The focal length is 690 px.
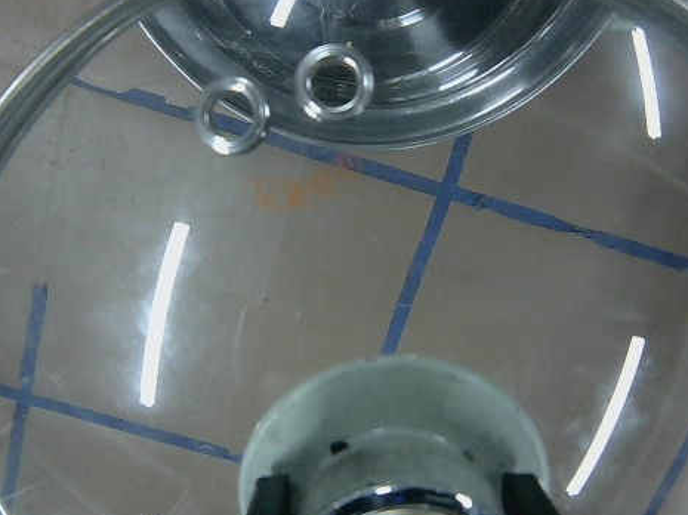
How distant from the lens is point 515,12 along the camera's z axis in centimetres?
32.7

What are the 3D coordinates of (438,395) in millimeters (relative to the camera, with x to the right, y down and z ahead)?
(21, 31, 153)

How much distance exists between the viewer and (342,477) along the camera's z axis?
0.138 metres

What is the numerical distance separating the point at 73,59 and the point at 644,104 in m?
0.374

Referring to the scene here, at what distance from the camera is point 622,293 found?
471 mm

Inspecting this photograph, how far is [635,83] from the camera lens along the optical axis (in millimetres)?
430

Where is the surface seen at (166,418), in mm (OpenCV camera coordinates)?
(-131, 119, 508)

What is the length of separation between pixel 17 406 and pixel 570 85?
17.62 inches

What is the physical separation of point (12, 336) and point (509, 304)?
0.352 metres

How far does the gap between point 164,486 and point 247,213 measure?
22.4cm

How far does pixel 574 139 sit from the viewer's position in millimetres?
442

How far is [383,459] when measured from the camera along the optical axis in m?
0.140

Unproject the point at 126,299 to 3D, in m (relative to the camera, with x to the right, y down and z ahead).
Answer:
(-0.152, 0.030, 0.481)

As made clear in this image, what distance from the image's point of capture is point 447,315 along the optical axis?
0.479 meters

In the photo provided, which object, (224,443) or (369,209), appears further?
(224,443)

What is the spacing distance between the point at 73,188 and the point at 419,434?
0.376m

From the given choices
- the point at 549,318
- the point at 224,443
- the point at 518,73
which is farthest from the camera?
the point at 224,443

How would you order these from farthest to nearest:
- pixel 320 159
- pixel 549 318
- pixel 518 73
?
pixel 549 318 → pixel 320 159 → pixel 518 73

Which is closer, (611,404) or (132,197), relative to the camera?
(132,197)

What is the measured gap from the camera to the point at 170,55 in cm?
31.6

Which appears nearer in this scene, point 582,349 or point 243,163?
point 243,163

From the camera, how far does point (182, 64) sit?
0.324 m

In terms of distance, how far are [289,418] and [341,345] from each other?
335 millimetres
